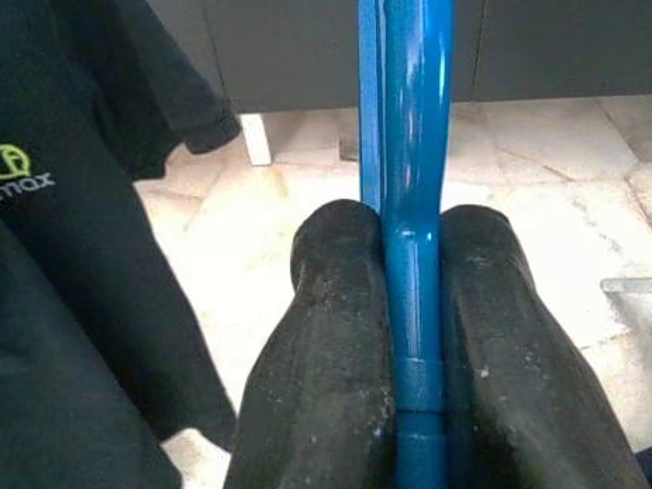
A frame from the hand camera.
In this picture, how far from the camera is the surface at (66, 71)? ~34 cm
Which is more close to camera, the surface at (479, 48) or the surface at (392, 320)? the surface at (392, 320)
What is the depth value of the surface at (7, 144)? ~33 cm
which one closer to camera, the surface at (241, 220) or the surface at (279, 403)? the surface at (279, 403)
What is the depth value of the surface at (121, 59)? ~35 cm
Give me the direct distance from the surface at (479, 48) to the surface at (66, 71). ~59 cm
